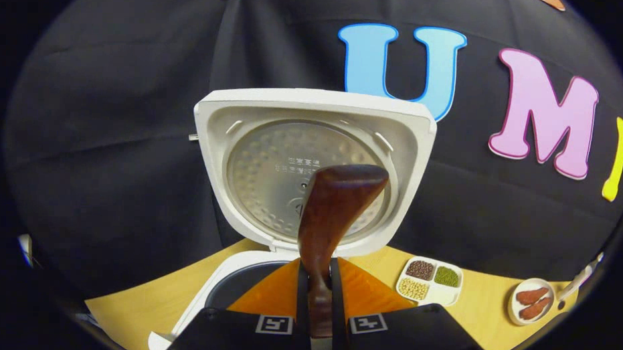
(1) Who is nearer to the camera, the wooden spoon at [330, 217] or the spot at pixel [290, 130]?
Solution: The wooden spoon at [330, 217] is closest.
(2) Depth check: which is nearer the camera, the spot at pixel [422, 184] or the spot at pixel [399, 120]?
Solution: The spot at pixel [399, 120] is closer.
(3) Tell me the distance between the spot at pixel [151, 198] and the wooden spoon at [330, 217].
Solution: ~880 mm
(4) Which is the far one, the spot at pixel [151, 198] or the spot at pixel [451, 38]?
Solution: It's the spot at pixel [151, 198].
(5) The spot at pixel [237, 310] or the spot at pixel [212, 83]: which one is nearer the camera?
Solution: The spot at pixel [237, 310].
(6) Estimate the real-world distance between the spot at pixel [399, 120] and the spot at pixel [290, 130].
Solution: I'd say 94 mm.
